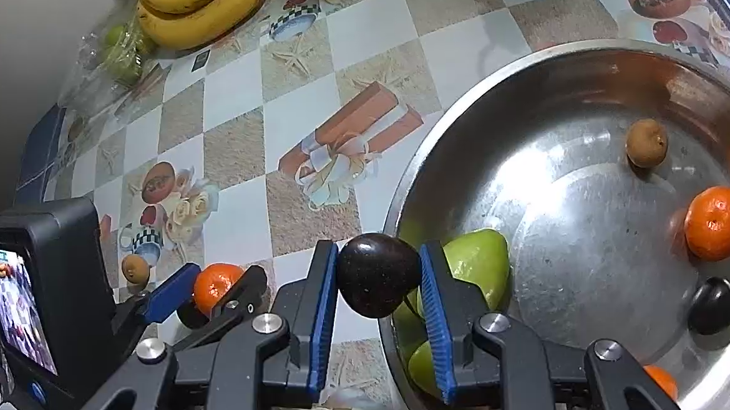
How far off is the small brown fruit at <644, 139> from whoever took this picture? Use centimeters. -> 15.7 cm
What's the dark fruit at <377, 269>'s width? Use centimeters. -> 2.5 cm
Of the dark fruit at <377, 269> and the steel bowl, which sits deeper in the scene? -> the steel bowl
